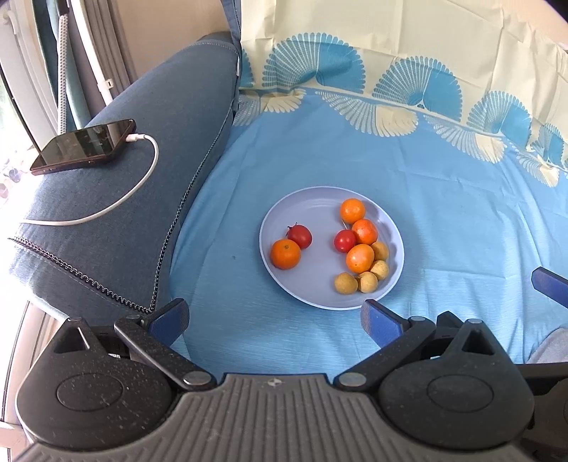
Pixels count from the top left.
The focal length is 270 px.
depth check: the spot at (255,27) vs the spot at (63,143), which is farther
the spot at (255,27)

Which is at a greater distance from the camera, the spot at (411,147) or the spot at (74,165)?
the spot at (411,147)

Looking at this photo, what's the depth of the spot at (173,162) (cm)?
32.4cm

What is the distance between the camera and the spot at (160,238) (cm)?
30.4cm

What distance separates the spot at (203,290) from the camera (cm)?
32.2cm

